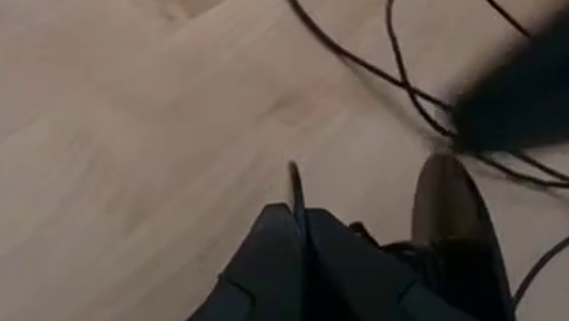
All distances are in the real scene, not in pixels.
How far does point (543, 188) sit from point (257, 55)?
4.94 inches

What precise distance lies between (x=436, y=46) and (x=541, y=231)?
8.9 cm

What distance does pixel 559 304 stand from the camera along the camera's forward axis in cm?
20.6

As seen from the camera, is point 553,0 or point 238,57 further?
point 553,0

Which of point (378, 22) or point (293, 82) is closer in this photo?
point (293, 82)

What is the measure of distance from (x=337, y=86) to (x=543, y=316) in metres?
0.107

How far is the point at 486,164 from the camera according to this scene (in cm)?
22.8

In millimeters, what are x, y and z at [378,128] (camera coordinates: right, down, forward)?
(34, -12, 215)

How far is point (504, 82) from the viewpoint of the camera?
0.325ft

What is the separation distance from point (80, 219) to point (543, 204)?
17.3 centimetres

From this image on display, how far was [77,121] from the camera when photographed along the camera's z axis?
168 mm

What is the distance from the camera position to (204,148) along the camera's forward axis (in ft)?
0.593

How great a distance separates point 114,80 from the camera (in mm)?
180

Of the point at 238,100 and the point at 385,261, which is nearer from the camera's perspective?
the point at 385,261

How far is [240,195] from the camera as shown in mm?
177

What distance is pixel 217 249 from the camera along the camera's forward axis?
165 mm

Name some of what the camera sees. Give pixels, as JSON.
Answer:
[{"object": "thin cord", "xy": [296, 187]}]

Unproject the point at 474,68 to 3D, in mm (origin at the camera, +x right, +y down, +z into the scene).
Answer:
(84, -41, 258)
